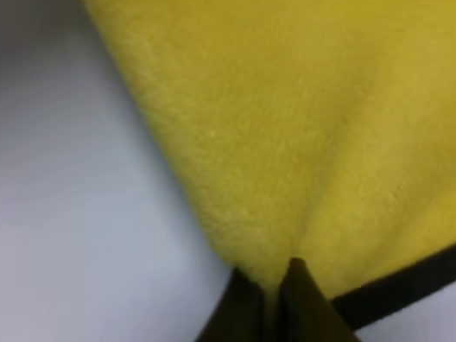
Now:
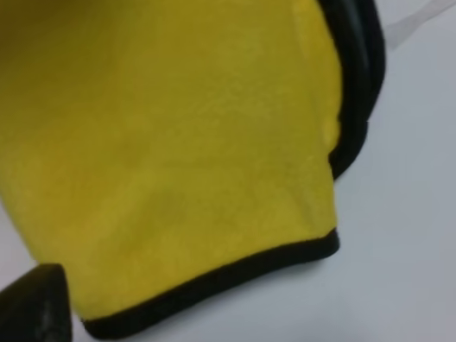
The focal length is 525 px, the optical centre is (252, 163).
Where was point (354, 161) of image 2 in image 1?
out of view
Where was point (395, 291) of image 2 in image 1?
out of view
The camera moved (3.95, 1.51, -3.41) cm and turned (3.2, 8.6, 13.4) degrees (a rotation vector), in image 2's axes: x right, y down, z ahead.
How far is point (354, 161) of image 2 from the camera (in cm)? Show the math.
Same point in image 1: out of view, so can't triangulate
Depth ≈ 24.2 cm
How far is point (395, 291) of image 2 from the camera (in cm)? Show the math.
Same point in image 1: out of view, so can't triangulate
Depth ≈ 26.1 cm
